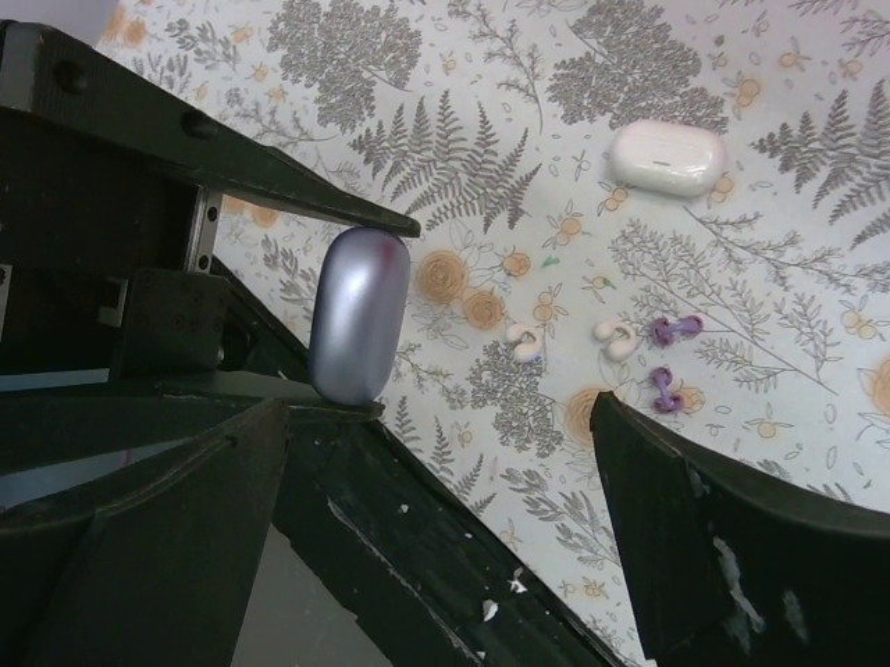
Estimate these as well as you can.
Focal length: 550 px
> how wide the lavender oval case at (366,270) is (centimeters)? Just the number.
2.9
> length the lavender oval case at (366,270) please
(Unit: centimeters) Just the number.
5.9
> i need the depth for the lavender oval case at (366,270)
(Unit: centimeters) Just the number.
17.6
